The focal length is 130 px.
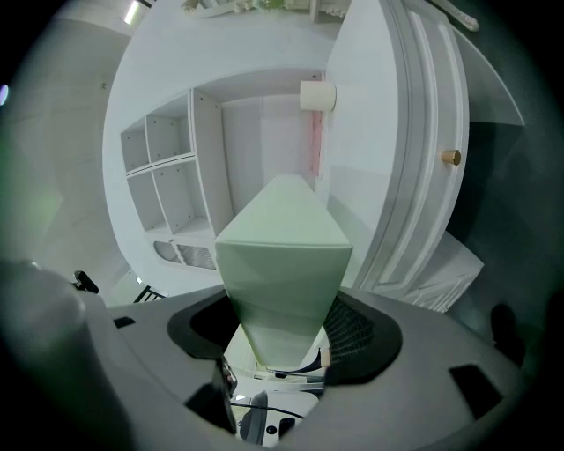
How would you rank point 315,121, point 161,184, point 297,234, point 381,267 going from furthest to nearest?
point 161,184
point 315,121
point 381,267
point 297,234

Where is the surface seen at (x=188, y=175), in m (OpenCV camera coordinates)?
(-0.611, -0.301, 0.727)

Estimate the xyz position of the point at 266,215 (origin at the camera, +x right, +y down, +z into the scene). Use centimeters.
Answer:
(-1.0, -0.4, 8.2)

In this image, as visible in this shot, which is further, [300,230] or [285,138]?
[285,138]

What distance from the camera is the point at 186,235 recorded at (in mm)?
655

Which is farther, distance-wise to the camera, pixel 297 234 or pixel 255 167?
pixel 255 167

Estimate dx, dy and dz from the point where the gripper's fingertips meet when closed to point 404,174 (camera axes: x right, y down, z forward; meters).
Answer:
(0.146, -0.108, 0.010)

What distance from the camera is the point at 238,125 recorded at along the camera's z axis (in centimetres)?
59.6

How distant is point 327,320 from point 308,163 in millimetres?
698

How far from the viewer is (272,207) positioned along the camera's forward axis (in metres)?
0.095

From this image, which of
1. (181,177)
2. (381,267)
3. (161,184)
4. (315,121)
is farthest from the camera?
(181,177)

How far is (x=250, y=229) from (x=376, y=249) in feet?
0.604

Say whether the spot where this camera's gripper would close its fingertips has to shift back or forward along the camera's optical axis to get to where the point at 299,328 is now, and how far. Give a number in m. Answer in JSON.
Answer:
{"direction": "back", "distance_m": 0.028}

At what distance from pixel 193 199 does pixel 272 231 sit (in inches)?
38.18

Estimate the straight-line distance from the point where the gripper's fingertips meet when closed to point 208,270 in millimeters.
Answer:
837

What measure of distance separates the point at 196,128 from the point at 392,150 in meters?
0.634

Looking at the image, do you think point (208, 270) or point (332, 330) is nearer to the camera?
point (332, 330)

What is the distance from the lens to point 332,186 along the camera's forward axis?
360 millimetres

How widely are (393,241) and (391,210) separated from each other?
0.054m

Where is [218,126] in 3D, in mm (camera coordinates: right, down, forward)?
(-332, -498, 564)

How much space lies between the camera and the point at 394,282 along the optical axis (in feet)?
0.672

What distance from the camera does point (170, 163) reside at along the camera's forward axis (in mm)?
472

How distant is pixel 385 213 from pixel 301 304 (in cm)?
14.7

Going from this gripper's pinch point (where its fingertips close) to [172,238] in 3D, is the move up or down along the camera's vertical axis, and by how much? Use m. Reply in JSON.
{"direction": "down", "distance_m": 0.040}

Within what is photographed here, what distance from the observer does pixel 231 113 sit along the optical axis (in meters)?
0.564

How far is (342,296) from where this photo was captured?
0.067 m

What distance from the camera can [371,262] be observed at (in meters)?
0.179
